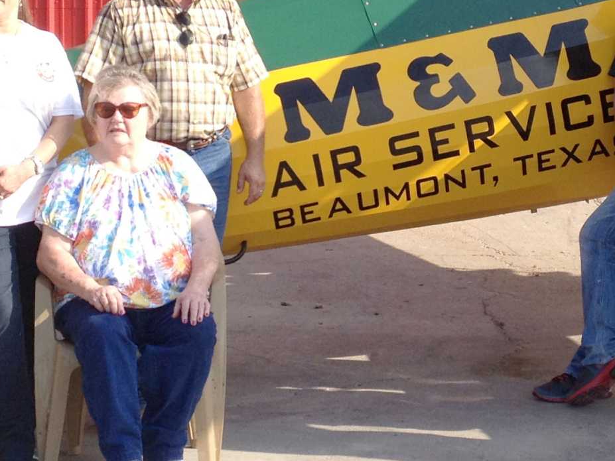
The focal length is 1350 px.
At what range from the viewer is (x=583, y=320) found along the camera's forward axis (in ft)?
17.7

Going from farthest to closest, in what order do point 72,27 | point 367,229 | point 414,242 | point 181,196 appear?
1. point 72,27
2. point 414,242
3. point 367,229
4. point 181,196

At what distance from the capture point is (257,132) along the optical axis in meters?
4.14

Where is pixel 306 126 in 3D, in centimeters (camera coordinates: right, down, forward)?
(0, -34, 440)

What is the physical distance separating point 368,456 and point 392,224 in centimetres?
81

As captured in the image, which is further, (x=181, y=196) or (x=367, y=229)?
(x=367, y=229)

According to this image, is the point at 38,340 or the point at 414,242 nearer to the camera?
the point at 38,340

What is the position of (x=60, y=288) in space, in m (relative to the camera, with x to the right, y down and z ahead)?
(-0.69, 0.16, 3.87)

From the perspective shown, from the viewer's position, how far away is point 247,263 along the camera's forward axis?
704 cm

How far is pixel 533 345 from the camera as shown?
541cm

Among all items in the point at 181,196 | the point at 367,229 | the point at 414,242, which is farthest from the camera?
the point at 414,242

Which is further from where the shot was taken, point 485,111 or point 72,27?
point 72,27

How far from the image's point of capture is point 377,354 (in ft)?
17.5

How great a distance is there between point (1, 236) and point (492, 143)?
1.61 metres

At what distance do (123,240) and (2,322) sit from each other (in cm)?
47

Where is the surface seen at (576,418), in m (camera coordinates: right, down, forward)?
(0.88, 0.62, 4.42)

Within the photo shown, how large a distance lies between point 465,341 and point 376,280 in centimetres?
123

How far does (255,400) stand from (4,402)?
1064mm

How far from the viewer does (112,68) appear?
3.81 metres

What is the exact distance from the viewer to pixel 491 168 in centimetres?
450

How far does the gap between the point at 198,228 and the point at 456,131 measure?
1060 millimetres

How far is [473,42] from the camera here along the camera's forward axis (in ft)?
14.8

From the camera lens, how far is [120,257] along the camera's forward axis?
148 inches
